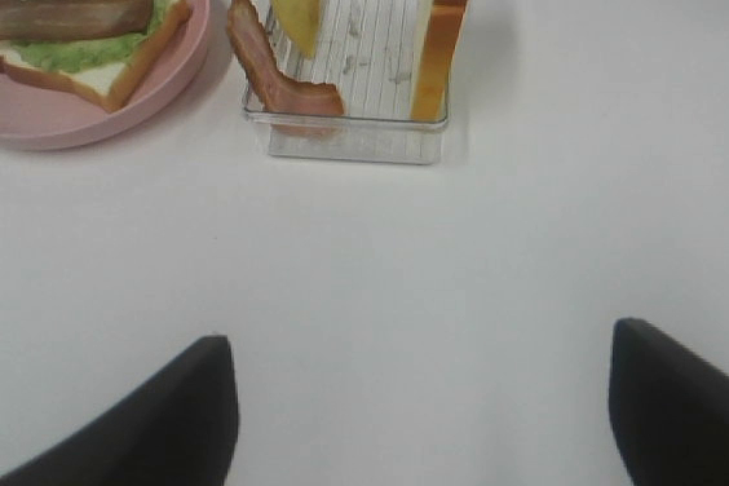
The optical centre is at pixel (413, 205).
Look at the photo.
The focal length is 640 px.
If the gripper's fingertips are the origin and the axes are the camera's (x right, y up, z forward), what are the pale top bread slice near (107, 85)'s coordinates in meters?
(-0.210, 0.112, 0.328)

